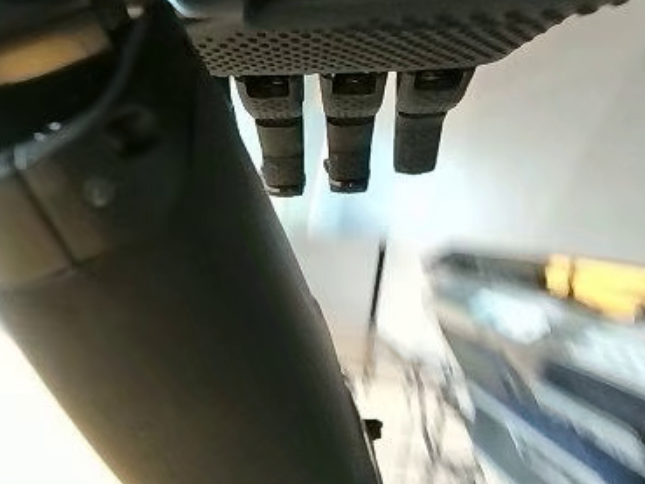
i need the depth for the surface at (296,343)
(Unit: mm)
74 millimeters

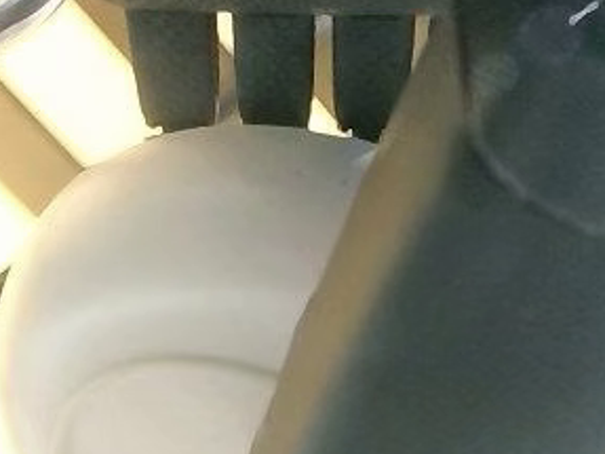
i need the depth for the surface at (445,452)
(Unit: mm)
62 millimeters

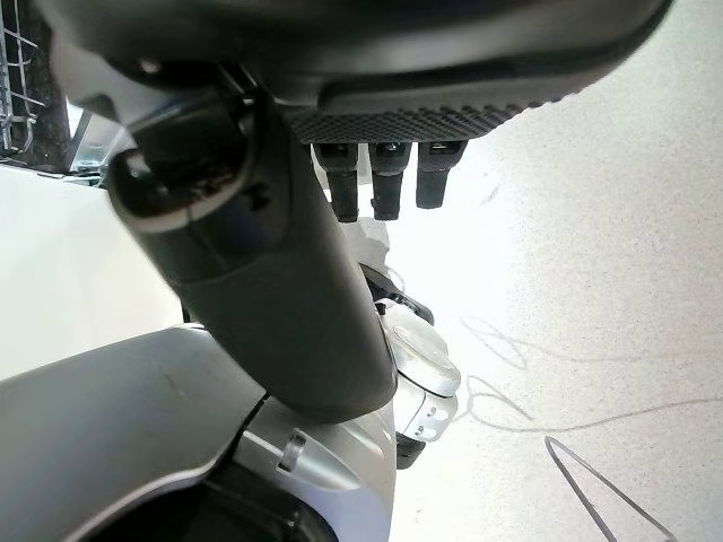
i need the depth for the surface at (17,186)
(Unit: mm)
382 millimeters

